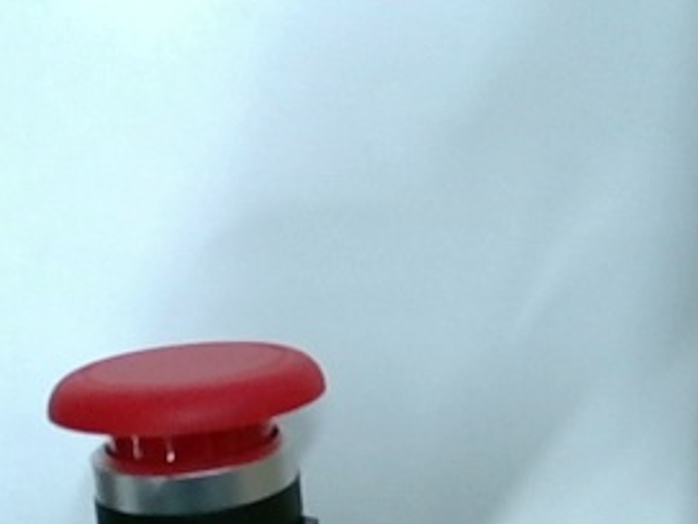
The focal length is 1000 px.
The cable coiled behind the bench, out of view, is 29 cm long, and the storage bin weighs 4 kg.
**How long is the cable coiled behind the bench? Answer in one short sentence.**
The cable is 29 cm long.

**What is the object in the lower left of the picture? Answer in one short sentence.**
It is a red mushroom-shaped push button.

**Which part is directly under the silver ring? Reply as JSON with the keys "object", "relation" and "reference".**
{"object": "black base", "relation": "under", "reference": "silver ring"}

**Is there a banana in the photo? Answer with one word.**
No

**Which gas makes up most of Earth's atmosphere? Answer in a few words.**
Nitrogen gas

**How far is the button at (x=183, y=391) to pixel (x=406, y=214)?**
8.4 cm

